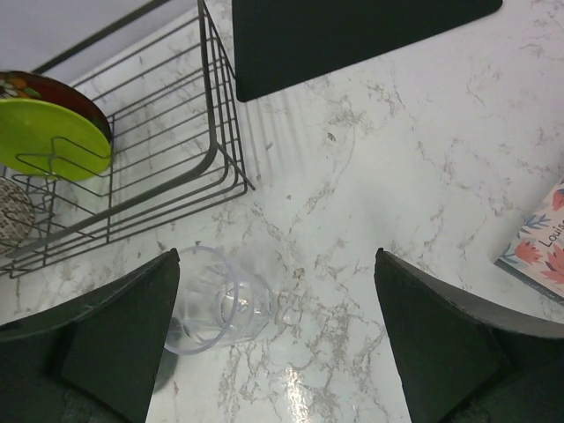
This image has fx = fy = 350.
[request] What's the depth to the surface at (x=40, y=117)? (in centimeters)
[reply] about 39.9 centimeters
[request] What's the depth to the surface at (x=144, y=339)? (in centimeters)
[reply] about 11.1 centimeters
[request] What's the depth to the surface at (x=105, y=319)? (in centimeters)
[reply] about 8.7 centimeters
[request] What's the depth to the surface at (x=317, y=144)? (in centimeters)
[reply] about 37.9 centimeters
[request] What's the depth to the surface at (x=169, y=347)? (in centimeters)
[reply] about 25.9 centimeters
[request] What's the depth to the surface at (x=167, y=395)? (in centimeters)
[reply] about 34.5 centimeters
